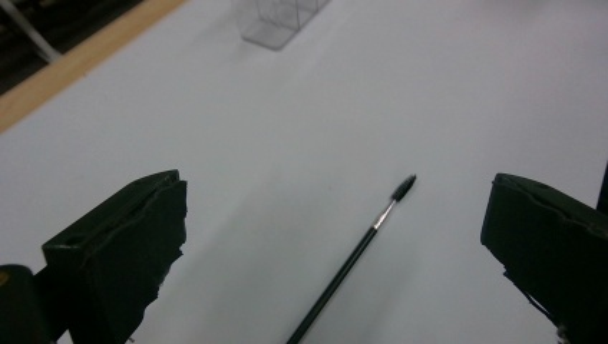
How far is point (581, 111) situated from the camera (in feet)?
0.915

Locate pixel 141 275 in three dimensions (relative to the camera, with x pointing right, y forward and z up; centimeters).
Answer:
(-3.6, 6.9, -2.3)

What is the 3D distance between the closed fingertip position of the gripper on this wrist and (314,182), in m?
0.147

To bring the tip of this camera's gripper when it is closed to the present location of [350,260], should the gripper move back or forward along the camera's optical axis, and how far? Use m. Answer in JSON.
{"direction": "forward", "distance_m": 0.110}

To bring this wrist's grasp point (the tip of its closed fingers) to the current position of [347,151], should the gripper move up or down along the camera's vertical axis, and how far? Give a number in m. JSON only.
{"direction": "up", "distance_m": 0.026}

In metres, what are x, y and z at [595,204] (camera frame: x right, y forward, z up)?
(0.220, 0.233, -0.024)

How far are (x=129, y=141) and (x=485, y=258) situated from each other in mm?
321

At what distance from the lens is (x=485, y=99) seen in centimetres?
29.4

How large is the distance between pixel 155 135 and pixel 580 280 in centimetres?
31.7

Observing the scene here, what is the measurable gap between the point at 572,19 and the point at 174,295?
0.486 meters

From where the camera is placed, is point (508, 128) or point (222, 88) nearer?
point (508, 128)

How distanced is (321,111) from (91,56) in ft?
1.090

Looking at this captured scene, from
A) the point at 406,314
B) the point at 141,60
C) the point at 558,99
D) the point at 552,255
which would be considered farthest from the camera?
the point at 141,60

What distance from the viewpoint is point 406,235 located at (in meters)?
0.231

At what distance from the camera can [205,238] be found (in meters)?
0.241

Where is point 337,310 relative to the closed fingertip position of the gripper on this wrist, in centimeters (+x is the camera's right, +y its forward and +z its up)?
(1.3, 9.4, -8.5)

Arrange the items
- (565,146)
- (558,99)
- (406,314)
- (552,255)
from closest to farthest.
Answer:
(552,255) → (406,314) → (565,146) → (558,99)

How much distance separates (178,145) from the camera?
292 mm

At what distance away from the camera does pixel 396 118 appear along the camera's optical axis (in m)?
0.290

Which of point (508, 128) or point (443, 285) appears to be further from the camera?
point (508, 128)

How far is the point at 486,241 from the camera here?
0.087m

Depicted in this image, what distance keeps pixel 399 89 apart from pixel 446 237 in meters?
0.154

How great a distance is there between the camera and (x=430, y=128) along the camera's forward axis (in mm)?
281

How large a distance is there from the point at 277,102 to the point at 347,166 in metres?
0.103

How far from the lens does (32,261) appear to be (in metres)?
0.241

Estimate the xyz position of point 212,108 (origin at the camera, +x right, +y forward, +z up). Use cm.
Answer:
(-9.2, 31.4, 6.5)

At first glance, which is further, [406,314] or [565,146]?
[565,146]
